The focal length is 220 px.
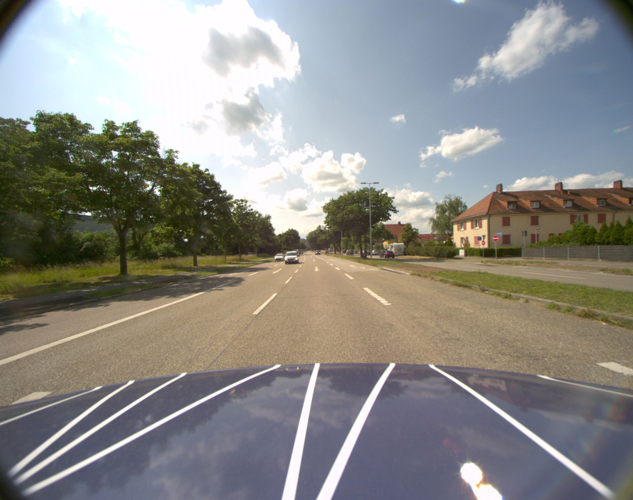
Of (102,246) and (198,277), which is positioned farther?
(102,246)

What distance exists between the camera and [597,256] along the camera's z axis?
17791 millimetres

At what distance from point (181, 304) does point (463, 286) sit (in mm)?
10321

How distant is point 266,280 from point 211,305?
21.6 feet

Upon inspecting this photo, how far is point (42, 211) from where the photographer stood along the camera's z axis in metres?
10.8

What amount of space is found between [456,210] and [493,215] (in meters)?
19.0

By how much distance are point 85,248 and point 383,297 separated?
39.1m

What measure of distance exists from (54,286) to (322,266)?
19422 millimetres

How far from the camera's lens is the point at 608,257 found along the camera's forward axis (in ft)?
56.1

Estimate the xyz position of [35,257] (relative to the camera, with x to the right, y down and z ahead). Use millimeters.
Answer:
(-28435, 475, 22424)

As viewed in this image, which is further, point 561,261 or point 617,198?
point 617,198

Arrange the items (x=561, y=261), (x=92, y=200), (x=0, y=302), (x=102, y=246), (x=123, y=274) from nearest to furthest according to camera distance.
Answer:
(x=0, y=302)
(x=92, y=200)
(x=123, y=274)
(x=561, y=261)
(x=102, y=246)

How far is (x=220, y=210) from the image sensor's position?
25877 millimetres

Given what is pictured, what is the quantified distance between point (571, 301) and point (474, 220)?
36.7 meters

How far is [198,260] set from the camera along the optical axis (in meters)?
32.7

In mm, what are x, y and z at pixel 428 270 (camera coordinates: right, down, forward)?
(6949, 1137, 13876)

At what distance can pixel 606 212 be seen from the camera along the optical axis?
32860mm

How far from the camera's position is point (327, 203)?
37.6 meters

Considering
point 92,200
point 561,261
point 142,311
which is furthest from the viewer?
point 561,261

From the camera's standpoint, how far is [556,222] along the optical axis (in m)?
33.1

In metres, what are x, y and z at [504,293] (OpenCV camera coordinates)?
(5.75, 1.25, 6.86)

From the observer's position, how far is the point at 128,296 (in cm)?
1017

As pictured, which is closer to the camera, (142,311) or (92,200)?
(142,311)
